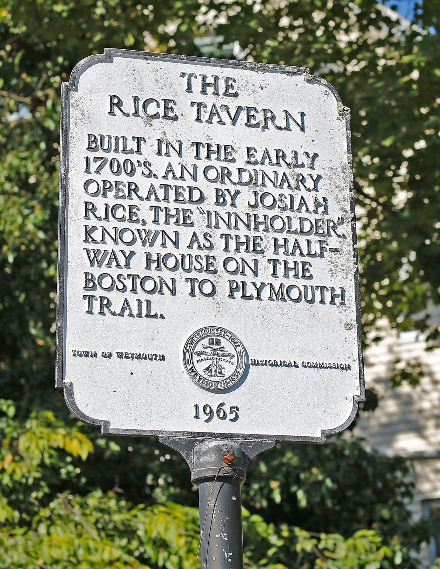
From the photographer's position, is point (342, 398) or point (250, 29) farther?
point (250, 29)

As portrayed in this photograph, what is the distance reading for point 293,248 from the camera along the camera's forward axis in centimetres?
399

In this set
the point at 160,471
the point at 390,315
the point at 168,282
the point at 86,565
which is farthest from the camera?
the point at 390,315

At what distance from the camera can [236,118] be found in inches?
166

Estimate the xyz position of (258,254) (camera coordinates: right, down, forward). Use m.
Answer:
(0.18, -0.14, 3.93)

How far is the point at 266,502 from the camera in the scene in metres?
9.54

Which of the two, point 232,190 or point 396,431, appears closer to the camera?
point 232,190

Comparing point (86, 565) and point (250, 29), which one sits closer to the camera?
point (86, 565)

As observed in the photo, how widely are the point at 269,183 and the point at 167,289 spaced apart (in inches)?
30.9

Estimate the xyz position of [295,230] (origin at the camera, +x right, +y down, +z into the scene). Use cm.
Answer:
(37, -26, 402)

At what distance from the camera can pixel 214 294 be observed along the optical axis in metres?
3.81

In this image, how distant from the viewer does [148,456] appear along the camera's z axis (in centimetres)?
987

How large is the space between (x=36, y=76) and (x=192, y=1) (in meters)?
2.44

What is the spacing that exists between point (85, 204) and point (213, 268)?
2.18ft

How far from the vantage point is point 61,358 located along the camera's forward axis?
3.56 meters

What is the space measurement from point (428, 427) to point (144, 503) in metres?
5.72

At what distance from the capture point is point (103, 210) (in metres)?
3.85

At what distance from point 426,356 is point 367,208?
11.3 feet

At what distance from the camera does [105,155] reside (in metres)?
3.97

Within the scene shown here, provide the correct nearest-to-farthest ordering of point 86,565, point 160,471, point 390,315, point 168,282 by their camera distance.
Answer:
point 168,282
point 86,565
point 160,471
point 390,315

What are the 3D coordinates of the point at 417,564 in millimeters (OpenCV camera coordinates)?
(2546, 3604, 10633)

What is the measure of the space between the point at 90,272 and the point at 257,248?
0.80m

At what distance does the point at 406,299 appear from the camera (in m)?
12.1
